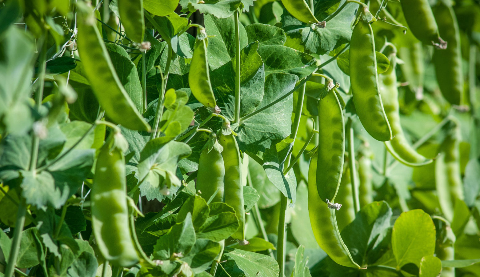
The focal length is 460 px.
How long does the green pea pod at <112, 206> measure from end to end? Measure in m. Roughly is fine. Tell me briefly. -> It's 0.06 metres long.
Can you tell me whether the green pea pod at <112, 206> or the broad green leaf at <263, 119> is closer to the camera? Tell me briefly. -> Closer: the green pea pod
